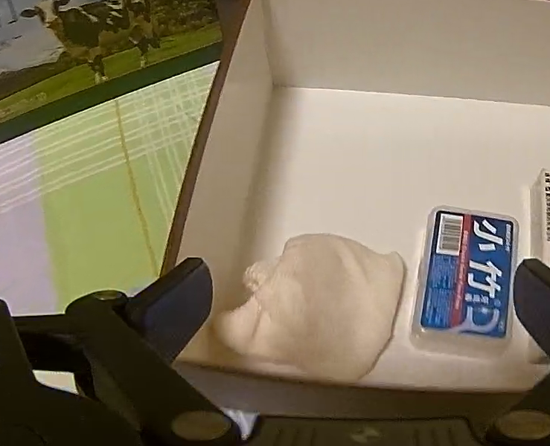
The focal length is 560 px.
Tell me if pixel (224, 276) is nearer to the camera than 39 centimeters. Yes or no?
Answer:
Yes.
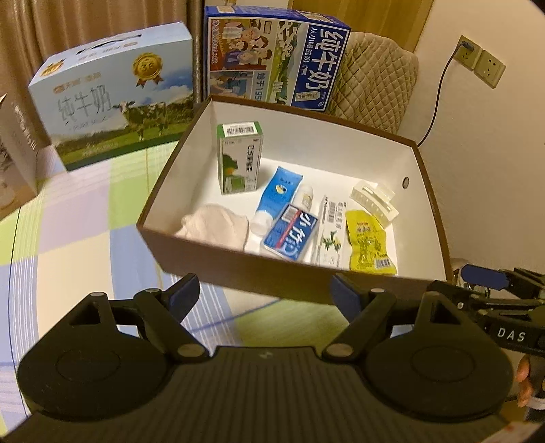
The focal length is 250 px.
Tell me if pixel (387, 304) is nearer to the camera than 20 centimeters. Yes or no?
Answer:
Yes.
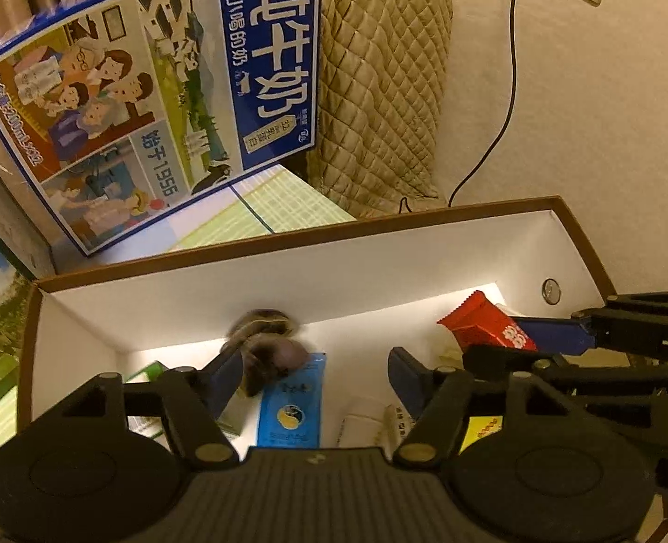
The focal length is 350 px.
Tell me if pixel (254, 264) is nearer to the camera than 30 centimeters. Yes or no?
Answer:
Yes.
